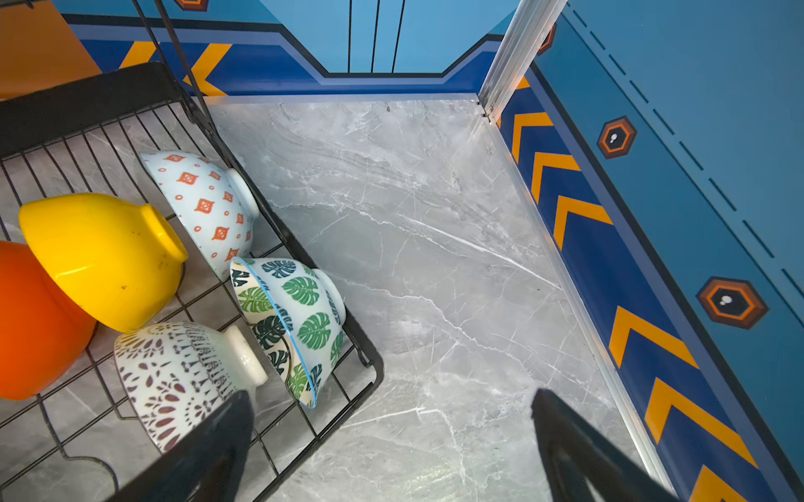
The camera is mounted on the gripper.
Q1. Is the black dish rack near (x=76, y=119) closer to the right or left edge of the photo?
A1. left

Q2. When the black dish rack near (x=76, y=119) is dragged toward the photo's centre, which side of it trails, right or left?
A2. left

